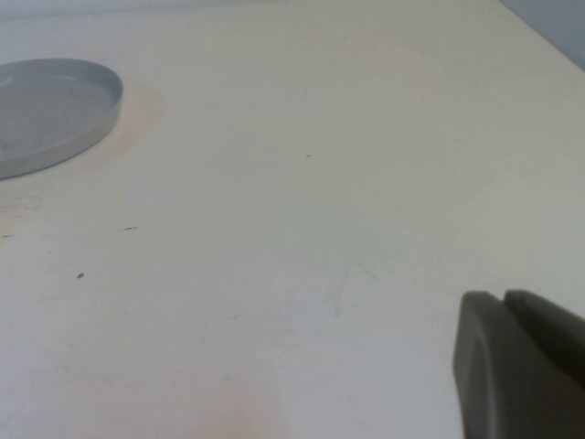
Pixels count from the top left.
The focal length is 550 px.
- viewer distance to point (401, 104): 50.0 cm
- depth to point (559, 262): 34.3 cm
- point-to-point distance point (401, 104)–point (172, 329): 30.4 cm
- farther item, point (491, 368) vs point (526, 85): Point (526, 85)
